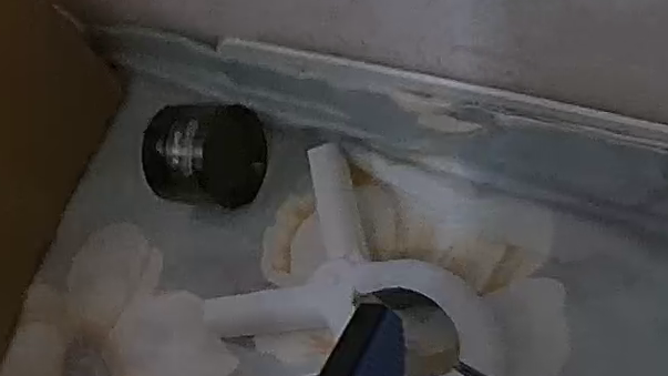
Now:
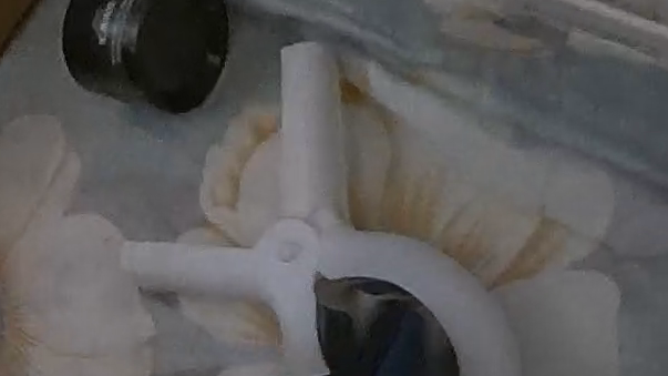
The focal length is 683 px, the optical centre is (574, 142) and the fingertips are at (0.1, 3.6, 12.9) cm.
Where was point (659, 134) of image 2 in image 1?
[575, 170]
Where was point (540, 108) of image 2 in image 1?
[491, 169]
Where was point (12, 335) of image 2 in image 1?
out of view
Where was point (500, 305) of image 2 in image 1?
[487, 305]
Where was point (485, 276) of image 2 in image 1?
[475, 287]
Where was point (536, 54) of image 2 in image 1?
[480, 133]
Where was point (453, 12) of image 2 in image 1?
[422, 112]
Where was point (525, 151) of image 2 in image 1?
[486, 201]
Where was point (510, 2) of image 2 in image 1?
[456, 101]
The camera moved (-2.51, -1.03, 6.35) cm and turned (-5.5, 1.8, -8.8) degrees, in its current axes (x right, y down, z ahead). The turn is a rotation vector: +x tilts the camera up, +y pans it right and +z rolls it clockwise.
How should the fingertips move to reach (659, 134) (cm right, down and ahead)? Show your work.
Same point in image 1: (575, 170)
Lens distortion: small
Corrected for the turn = (575, 170) rotated by (5.5, -1.8, 8.8) degrees = (554, 103)
Parallax in x = 554 - 659 = -105 px
Pixels from centre = 554 - 574 = -20 px
Depth = (focal length · move right - pixels from centre · move ahead) / parallax = (683 · (-2.51) - (-20) · 6.35) / (-105) = (-1714.33 - (-127)) / (-105) = -1587.33 / (-105) = 15.1 cm
Right of the camera = (x - centre x) · depth / focal length = (659 - 574) · 15.1 / 683 = 1.9 cm
Down from the camera = (y - centre y) · depth / focal length = (134 - 142) · 15.1 / 683 = -0.2 cm
Offset = (right, down, depth) - fingertips = (1.9, -0.2, 15.1) - (0.1, 3.6, 12.9) = (1.8, -3.8, 2.2) cm
Would the fingertips close on that exact spot? no
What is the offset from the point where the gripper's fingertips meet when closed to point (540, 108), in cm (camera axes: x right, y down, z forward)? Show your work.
Same point in image 1: (491, 169)
Lens distortion: small
Corrected for the turn = (491, 169) rotated by (5.5, -1.8, 8.8) degrees = (471, 89)
Parallax in x = 471 - 540 = -69 px
Pixels from centre = 471 - 574 = -103 px
Depth = (focal length · move right - pixels from centre · move ahead) / parallax = (683 · (-2.51) - (-103) · 6.35) / (-69) = (-1714.33 - (-654.05)) / (-69) = -1060.28 / (-69) = 15.4 cm
Right of the camera = (x - centre x) · depth / focal length = (540 - 574) · 15.4 / 683 = -0.8 cm
Down from the camera = (y - centre y) · depth / focal length = (108 - 142) · 15.4 / 683 = -0.8 cm
Offset = (right, down, depth) - fingertips = (-0.8, -0.8, 15.4) - (0.1, 3.6, 12.9) = (-0.9, -4.4, 2.5) cm
Would the fingertips close on that exact spot? no
